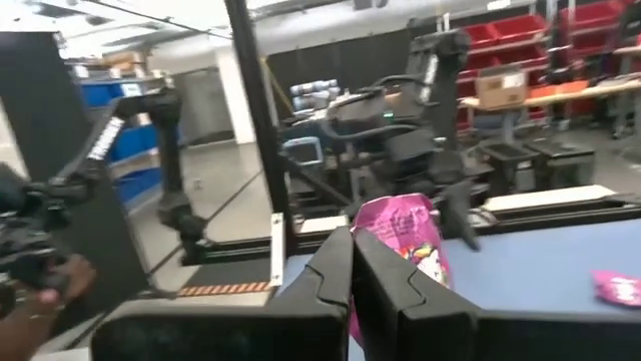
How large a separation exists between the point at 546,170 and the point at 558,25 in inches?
105.94

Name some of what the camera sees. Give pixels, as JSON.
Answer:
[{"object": "magenta candy packet", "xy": [398, 233]}]

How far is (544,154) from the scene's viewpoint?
6.836 ft

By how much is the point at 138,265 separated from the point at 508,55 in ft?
14.325

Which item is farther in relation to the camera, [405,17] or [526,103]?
[405,17]

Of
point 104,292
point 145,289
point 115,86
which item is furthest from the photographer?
point 115,86

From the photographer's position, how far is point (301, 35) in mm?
4156

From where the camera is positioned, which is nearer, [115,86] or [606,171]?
[606,171]

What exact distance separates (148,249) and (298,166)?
2867 millimetres

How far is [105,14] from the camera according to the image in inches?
167.68

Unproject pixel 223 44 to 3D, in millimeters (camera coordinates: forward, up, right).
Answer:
(4673, 1984, -1447)

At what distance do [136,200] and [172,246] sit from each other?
136.0cm

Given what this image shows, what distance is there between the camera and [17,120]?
164.6cm

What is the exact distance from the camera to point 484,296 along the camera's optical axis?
1.644 ft

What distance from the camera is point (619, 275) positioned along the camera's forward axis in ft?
1.600

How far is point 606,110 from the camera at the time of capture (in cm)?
390.7

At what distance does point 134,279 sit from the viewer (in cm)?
224.1

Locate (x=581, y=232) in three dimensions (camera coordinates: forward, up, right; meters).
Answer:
(0.609, -0.096, 0.491)
